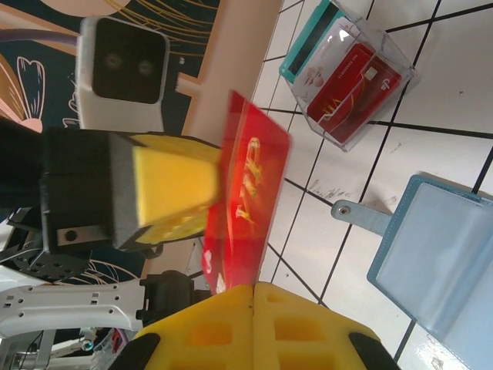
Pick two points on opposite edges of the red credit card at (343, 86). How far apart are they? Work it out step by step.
Actual size ≈ 3.3 cm
Endpoints: (330, 77), (355, 95)
Size in the image = sqrt((355 - 330)^2 + (95 - 77)^2) = 31 px
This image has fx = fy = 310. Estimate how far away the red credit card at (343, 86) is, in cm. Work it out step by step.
Distance from the camera = focal length * actual size / size in the image = 310 * 3.3 / 31 = 33.0 cm
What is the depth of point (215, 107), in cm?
70.7
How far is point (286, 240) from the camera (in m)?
0.42
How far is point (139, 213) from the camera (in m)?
0.13
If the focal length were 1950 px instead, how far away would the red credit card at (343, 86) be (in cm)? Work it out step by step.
Distance from the camera = focal length * actual size / size in the image = 1950 * 3.3 / 31 = 207.6 cm
